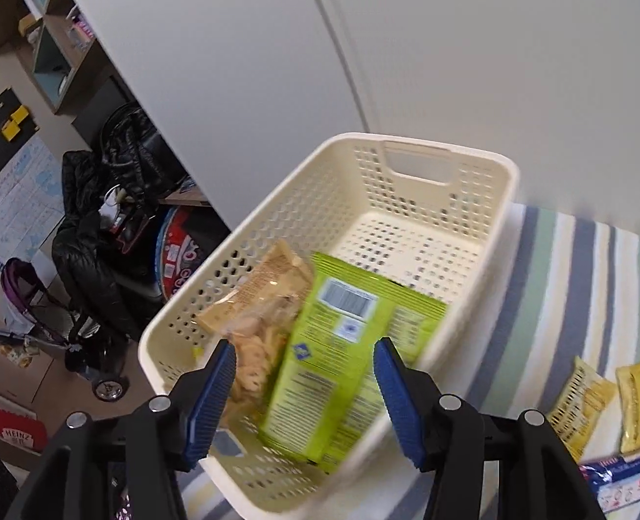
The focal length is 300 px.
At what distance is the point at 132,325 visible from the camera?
1.005 m

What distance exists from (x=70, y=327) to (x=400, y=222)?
181.8 cm

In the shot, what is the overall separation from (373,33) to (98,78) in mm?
1852

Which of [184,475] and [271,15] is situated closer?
[184,475]

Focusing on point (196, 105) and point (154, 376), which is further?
point (196, 105)

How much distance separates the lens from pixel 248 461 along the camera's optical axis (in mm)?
155

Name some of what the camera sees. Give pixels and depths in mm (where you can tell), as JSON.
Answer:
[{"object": "green pack", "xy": [340, 351], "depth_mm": 157}, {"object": "basket", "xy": [492, 219]}, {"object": "striped cover", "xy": [600, 287]}]

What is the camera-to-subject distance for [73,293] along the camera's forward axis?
88.0cm

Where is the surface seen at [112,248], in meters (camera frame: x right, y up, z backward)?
(-0.751, 0.046, -0.912)

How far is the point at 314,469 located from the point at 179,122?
1.849 feet

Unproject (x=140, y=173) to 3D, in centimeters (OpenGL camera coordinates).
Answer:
(-52.9, 26.1, -75.9)

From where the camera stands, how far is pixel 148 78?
399 mm

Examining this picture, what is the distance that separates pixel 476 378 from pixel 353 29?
329 mm

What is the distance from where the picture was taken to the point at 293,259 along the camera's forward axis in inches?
10.67

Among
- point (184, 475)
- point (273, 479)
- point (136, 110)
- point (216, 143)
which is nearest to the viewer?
point (273, 479)

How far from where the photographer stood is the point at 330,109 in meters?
0.327

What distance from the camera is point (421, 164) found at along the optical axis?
0.259 meters

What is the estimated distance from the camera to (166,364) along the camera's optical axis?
215 millimetres
